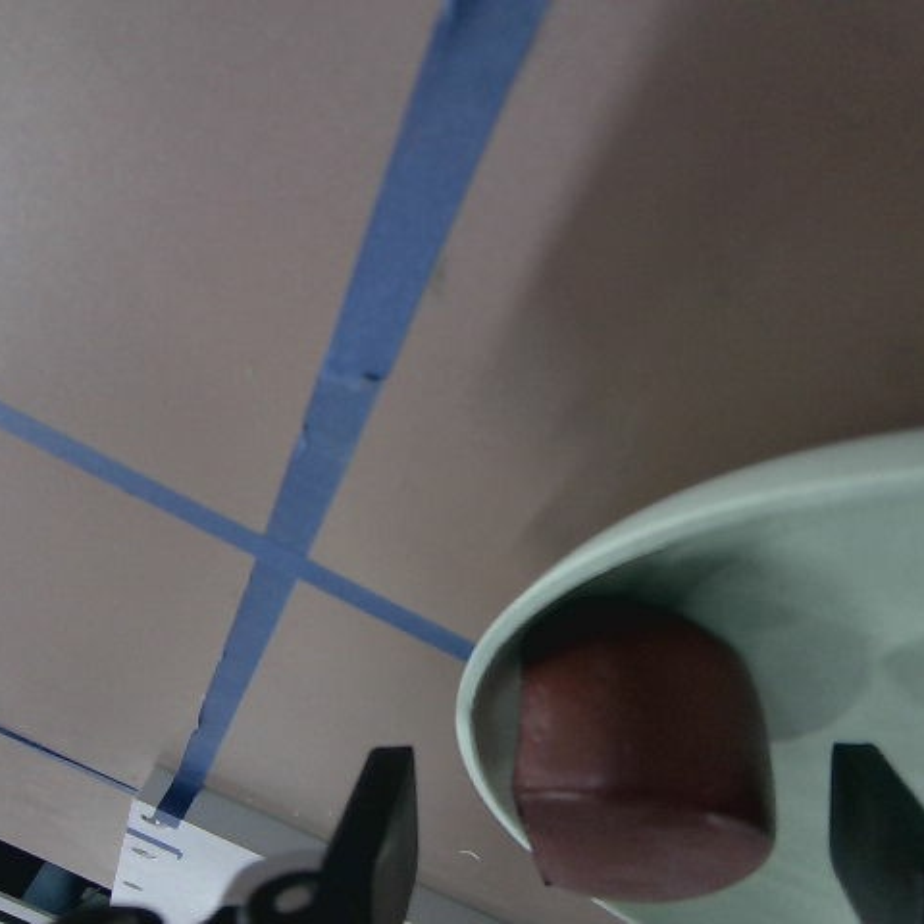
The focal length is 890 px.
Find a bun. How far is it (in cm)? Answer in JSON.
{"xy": [641, 751], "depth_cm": 12.9}
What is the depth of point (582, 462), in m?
0.139
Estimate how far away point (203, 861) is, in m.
0.355
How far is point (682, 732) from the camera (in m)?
0.132
